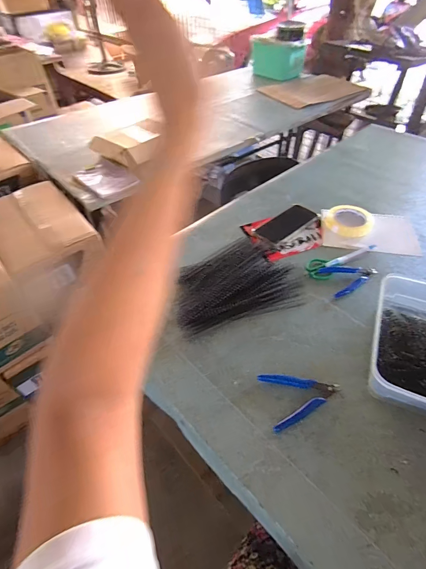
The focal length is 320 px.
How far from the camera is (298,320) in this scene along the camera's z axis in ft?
1.96

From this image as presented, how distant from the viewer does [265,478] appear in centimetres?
42.4

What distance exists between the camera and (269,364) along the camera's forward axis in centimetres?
53.8

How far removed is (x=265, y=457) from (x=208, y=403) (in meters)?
0.11

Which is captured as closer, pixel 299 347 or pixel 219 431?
pixel 219 431

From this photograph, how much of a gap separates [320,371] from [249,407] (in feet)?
0.44

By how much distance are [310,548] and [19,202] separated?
126.3 centimetres

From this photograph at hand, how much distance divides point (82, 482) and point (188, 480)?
758 mm

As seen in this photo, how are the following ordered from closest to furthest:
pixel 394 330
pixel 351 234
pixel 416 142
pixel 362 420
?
pixel 362 420 → pixel 394 330 → pixel 351 234 → pixel 416 142

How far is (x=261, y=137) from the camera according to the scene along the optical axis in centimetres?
151.4

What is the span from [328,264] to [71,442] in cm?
60.0

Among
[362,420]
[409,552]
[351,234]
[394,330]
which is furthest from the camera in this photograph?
[351,234]

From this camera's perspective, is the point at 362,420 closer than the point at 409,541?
No

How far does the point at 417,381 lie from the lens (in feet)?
1.59

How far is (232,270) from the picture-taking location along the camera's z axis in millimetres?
666

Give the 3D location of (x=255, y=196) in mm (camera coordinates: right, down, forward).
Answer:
(122, -248, 898)

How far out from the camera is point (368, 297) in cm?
62.2

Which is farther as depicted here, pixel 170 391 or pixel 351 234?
pixel 351 234

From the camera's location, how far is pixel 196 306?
2.024 feet

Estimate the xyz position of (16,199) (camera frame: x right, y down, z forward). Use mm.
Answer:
(-708, -308, 1163)

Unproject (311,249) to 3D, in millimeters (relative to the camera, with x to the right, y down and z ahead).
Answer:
(223, -79, 718)

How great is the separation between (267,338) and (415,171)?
831mm

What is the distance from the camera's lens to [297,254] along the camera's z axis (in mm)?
703
